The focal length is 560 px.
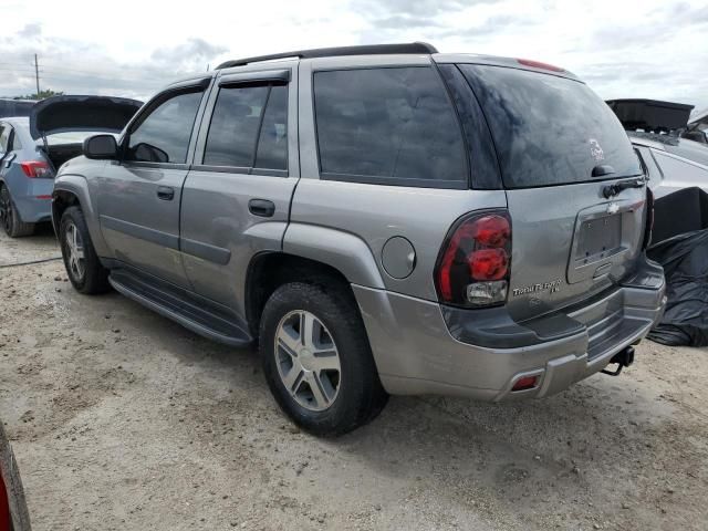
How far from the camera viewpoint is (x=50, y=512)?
7.85 ft

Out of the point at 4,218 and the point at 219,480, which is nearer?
the point at 219,480

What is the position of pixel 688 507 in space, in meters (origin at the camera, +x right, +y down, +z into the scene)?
(1.49, 1.08, 2.51)

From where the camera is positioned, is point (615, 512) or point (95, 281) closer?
point (615, 512)

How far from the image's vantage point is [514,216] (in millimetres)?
2223

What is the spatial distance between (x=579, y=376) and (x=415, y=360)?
0.74 meters

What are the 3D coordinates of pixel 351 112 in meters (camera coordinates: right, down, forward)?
(-0.01, -0.73, 2.68)

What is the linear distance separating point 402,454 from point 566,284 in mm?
1168

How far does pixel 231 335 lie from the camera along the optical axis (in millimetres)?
3260

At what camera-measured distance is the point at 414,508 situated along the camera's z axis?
8.07ft

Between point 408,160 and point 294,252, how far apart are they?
71 centimetres

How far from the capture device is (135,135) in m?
4.13

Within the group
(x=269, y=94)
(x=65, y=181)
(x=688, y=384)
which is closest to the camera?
(x=269, y=94)

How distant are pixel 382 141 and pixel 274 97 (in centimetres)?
83

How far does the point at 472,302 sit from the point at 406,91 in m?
0.99

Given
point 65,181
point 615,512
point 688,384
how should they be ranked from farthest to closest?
point 65,181 → point 688,384 → point 615,512

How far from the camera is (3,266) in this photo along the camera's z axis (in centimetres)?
602

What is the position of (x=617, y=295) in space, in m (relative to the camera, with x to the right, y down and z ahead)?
(1.34, 0.15, 2.87)

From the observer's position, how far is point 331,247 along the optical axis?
2.54 m

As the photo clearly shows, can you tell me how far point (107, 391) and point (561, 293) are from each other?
263cm

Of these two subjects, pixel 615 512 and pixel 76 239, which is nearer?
pixel 615 512

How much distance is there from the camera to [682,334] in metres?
4.46

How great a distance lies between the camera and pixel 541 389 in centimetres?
234
